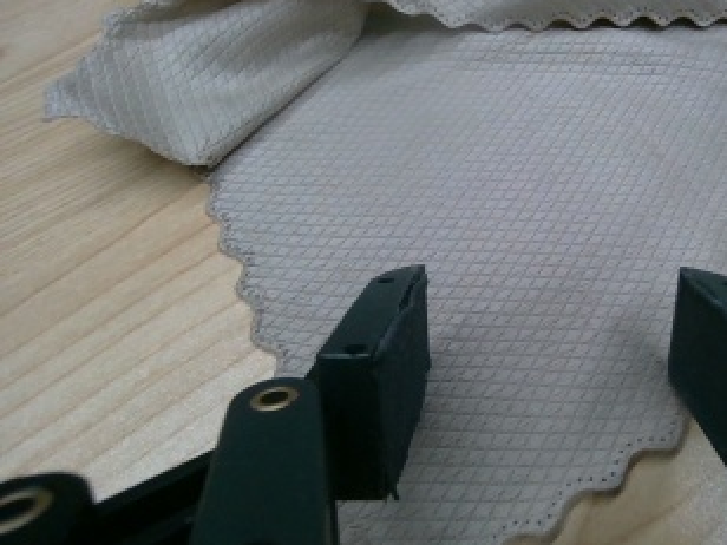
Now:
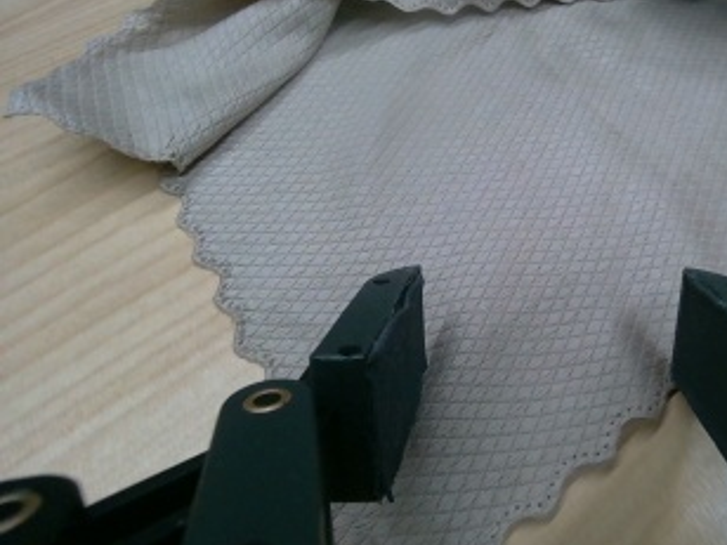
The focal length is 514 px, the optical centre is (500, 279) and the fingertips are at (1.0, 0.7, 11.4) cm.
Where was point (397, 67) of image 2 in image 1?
[433, 72]
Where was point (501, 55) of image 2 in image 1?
[542, 68]
